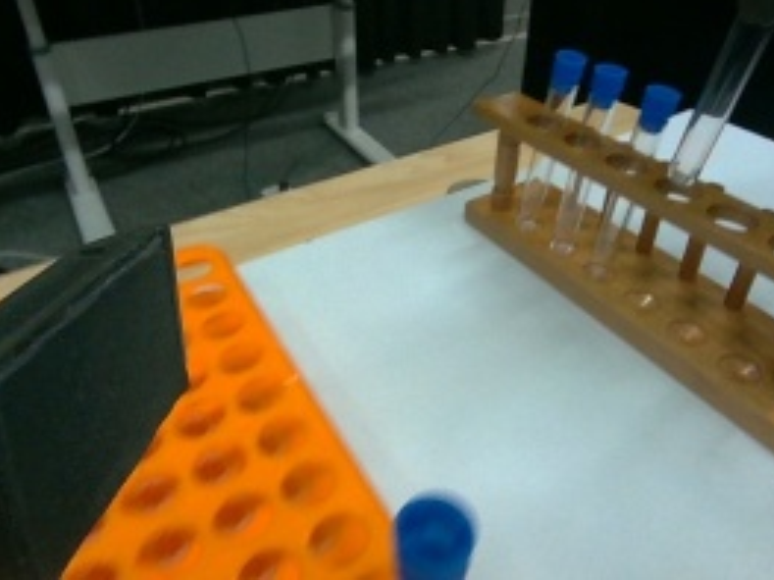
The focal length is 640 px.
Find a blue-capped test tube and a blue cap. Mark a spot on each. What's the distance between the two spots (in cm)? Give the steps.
Blue-capped test tube: at (569, 60), depth: about 34.0 cm
Blue cap: at (437, 537), depth: about 12.4 cm
Difference in the image plane: about 16.6 cm
Depth difference = 34.0 - 12.4 = 21.6 cm
Straight-line distance = sqrt(difference in the image plane^2 + depth difference^2) = sqrt(16.6^2 + 21.6^2) = 27.2 cm
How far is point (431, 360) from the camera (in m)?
0.32
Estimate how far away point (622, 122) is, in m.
0.62
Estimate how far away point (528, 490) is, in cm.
26.3
